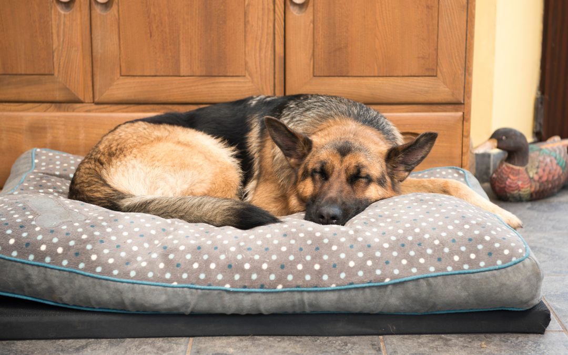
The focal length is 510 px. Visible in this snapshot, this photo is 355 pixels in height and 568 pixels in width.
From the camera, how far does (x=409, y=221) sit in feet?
6.11

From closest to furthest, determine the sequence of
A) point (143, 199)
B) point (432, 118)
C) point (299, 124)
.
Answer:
point (143, 199)
point (299, 124)
point (432, 118)

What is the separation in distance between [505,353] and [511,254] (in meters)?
0.32

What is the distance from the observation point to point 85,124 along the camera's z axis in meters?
3.21

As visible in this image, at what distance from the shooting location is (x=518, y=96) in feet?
15.6

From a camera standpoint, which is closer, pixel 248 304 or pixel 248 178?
pixel 248 304

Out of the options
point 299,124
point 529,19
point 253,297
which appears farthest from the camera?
point 529,19

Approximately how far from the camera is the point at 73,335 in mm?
1671

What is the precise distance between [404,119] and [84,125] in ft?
6.67

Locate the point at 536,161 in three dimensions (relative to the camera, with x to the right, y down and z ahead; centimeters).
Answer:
(196, -13, 391)

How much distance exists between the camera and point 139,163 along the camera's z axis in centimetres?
244

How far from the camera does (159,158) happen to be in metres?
2.51

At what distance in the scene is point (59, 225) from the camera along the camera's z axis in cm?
182

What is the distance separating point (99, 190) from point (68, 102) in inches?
52.2

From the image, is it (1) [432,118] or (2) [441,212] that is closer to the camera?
(2) [441,212]

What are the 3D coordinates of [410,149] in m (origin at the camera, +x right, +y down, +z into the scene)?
(0.57, -0.13, 2.28)

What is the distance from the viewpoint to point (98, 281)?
1683 millimetres

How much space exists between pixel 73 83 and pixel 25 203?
4.87ft

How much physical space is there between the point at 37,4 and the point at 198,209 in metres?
2.01

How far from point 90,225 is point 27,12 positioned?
197 cm

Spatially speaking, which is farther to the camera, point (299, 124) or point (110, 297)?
point (299, 124)

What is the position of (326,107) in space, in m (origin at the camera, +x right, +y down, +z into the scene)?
(0.23, -0.38, 2.74)

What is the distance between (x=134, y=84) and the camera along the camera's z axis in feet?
10.5
